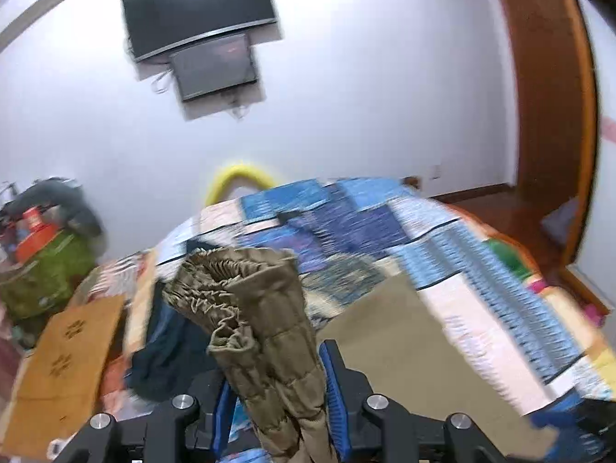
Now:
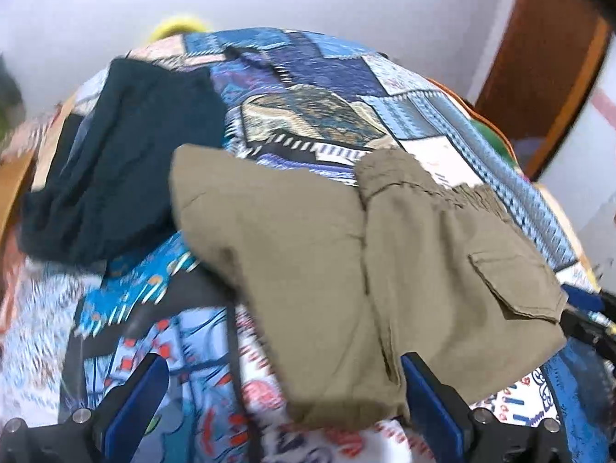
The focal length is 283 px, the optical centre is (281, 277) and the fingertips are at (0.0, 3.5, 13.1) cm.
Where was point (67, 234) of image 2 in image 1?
[165, 386]
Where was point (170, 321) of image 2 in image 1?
[239, 454]
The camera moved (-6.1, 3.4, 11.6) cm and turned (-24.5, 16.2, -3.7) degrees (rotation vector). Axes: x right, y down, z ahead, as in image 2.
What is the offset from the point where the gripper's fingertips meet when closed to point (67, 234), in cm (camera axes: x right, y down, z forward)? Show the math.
In image 1: (165, 386)
Lens distortion: too large to triangulate
Depth by eye ≈ 22.9 cm
Right of the camera ≈ -22.3 cm
Down from the camera ≈ -4.4 cm
Offset = (right, down, depth) - fingertips = (-22.3, -4.4, 22.9) - (0.0, 3.5, 13.1) = (-22.3, -7.9, 9.8) cm
Between the fingers? no
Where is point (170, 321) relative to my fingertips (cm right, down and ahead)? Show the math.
In image 1: (239, 454)
Lens distortion: too large to triangulate
Depth by eye ≈ 14.1 cm
Right of the camera ≈ -5.9 cm
Down from the camera ≈ 2.3 cm
Offset = (right, down, depth) - fingertips = (-5.9, 2.3, 14.1) - (0.0, 3.5, 13.1) = (-5.9, -1.2, 1.0) cm
Between the fingers? no
